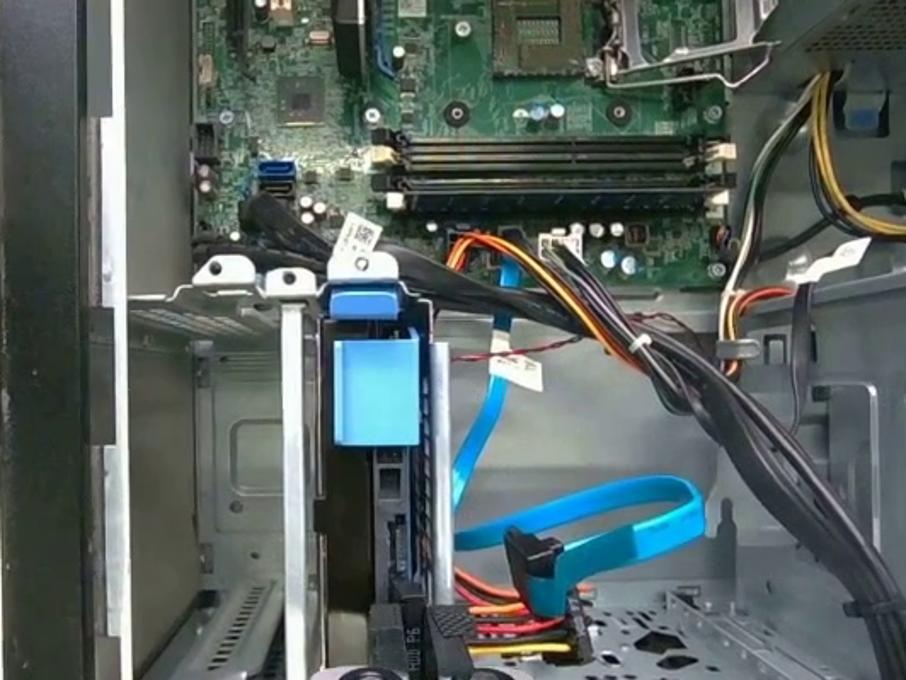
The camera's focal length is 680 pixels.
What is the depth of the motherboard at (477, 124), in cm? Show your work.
Actual size ≈ 24.2 cm
Endpoints: (194, 124), (726, 124)
Size in pixels = 726 - 194 = 532 px
Depth = focal length · actual size / size in pixels = 680 · 24.2 / 532 = 30.9 cm
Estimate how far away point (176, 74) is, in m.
0.280
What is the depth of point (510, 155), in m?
0.298
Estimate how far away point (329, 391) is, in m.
0.171
